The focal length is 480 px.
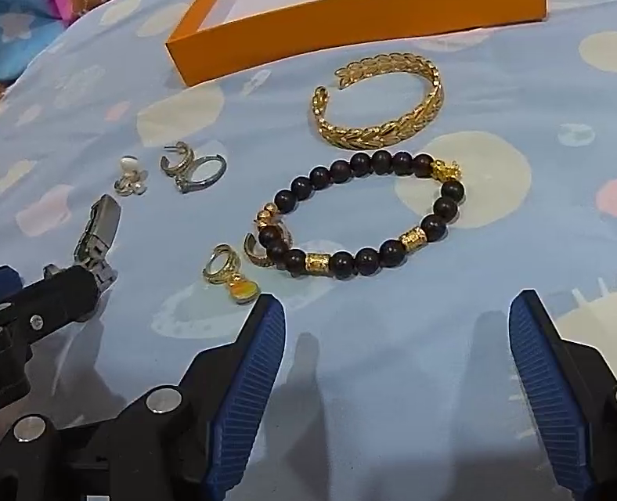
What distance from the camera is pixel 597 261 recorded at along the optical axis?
126 millimetres

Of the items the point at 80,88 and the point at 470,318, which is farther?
the point at 80,88

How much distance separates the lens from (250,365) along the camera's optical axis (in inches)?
3.83

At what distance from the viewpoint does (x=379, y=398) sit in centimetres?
12.9

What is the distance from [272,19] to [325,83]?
4.6 centimetres

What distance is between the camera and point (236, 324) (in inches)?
6.33

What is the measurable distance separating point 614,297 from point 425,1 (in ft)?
0.549

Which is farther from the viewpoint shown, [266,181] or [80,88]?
[80,88]

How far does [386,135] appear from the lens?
0.608 ft

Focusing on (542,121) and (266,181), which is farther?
(266,181)

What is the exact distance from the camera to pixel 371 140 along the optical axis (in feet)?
0.616

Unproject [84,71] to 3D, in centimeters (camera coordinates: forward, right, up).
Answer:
(35.9, -19.5, 14.1)

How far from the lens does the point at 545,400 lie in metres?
0.084

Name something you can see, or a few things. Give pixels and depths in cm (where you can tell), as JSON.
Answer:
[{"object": "black bead bracelet", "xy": [370, 214]}, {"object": "gold bangle", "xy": [379, 113]}, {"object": "small gold charm", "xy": [230, 270], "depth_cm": 17.2}]

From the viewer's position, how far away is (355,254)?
15.3 cm

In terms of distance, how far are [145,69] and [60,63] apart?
0.154 meters

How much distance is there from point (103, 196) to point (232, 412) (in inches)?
6.58

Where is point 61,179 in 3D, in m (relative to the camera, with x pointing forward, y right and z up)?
(0.263, -0.150, 0.037)
